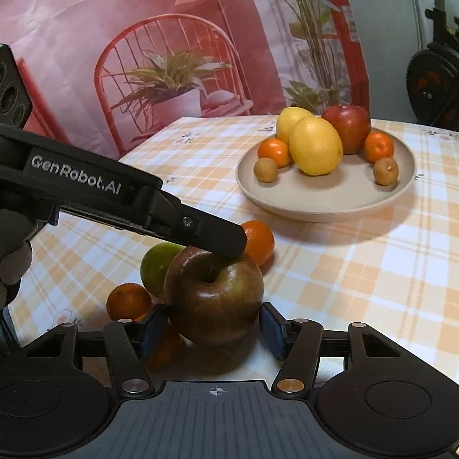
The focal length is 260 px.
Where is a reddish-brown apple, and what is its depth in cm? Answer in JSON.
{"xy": [350, 120], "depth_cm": 23.3}
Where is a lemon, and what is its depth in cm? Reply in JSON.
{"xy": [316, 147], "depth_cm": 22.5}
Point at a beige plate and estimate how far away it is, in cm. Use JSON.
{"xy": [348, 193], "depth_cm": 22.6}
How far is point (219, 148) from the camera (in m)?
0.407
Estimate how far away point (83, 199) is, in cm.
8.0
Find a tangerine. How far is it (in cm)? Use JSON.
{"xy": [260, 247], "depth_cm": 19.2}
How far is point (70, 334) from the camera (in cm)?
7.6
